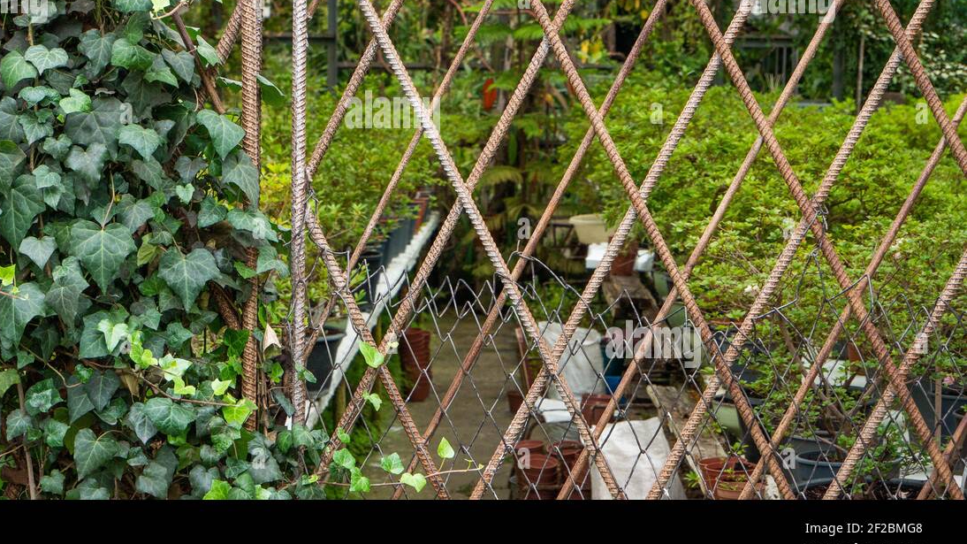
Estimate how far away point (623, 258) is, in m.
5.35
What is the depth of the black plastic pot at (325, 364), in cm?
327.0
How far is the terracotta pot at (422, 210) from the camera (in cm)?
598.8
